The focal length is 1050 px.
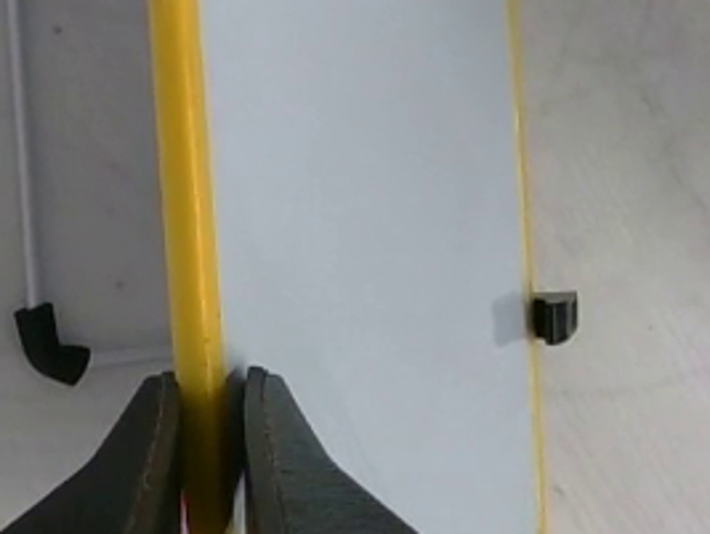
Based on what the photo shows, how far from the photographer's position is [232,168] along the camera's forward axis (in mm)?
157

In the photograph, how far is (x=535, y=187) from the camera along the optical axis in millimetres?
362

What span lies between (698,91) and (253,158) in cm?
27.4

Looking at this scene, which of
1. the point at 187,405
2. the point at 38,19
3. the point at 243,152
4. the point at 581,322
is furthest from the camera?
the point at 581,322

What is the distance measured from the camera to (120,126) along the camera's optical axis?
0.949 ft

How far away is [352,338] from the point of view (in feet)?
0.693

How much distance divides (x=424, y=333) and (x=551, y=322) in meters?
0.107

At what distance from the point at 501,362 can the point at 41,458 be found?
14.1cm

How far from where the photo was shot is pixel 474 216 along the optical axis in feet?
0.999

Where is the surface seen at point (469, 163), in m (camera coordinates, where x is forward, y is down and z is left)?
(0.299, -0.029, -0.031)

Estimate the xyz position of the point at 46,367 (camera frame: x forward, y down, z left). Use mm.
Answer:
(279, 28, 85)

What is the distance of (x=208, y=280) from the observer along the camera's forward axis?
0.483 ft

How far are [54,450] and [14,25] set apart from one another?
4.62 inches

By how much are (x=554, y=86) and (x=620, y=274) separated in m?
0.072

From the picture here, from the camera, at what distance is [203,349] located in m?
0.144

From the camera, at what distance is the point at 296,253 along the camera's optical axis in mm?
182

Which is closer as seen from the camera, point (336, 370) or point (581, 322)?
point (336, 370)

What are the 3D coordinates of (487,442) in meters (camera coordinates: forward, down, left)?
(0.313, 0.052, -0.038)

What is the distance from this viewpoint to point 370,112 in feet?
0.722

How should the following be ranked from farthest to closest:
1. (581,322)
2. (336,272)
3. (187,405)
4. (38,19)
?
1. (581,322)
2. (38,19)
3. (336,272)
4. (187,405)

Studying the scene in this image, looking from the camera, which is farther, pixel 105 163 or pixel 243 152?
pixel 105 163

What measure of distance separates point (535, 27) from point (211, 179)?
9.19 inches

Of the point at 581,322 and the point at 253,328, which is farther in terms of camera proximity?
the point at 581,322
